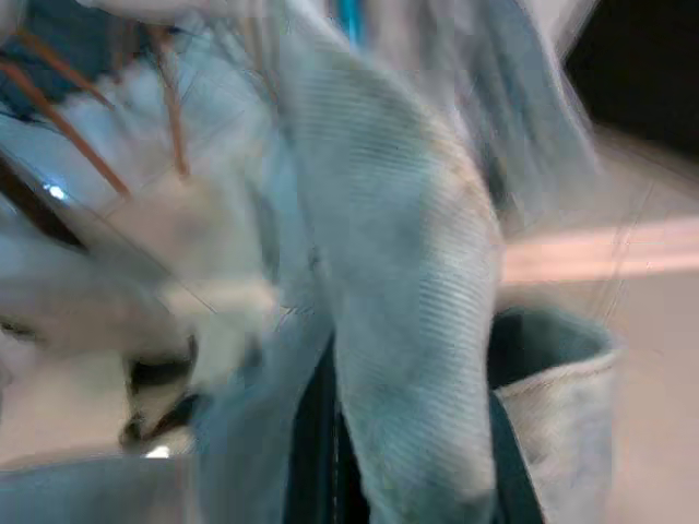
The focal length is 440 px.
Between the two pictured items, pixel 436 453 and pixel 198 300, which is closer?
pixel 436 453

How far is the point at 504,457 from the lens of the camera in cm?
6.2

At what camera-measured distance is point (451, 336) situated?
6.2cm

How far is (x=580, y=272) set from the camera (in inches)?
36.52

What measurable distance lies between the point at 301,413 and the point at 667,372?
101.7 centimetres

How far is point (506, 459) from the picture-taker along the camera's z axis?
2.46 inches

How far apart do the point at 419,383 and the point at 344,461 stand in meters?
0.016

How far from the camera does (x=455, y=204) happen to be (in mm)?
66

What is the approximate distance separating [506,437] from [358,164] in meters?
0.047

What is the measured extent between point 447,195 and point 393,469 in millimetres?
40

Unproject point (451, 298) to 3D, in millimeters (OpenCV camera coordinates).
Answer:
(14, 6, 63)

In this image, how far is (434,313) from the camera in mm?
63

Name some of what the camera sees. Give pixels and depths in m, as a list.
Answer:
- waistband (404, 326): 0.064 m

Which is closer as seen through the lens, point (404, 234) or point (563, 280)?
point (404, 234)

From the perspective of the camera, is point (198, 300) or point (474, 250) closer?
point (474, 250)

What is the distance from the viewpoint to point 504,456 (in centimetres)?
6.2

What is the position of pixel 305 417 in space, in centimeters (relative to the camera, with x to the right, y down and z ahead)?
(-0.7, 2.6, 7.0)

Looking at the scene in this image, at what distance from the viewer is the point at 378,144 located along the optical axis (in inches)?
2.75
